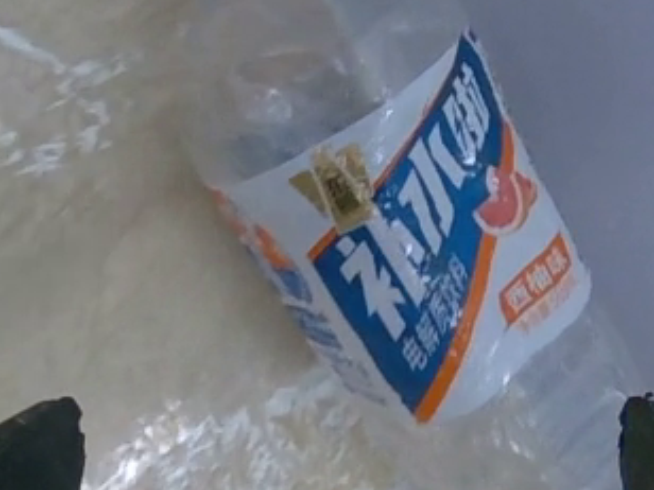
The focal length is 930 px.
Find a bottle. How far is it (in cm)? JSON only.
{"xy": [387, 206], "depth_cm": 18.9}
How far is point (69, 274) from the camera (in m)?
0.220
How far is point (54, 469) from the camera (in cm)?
13.5
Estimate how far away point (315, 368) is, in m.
0.259
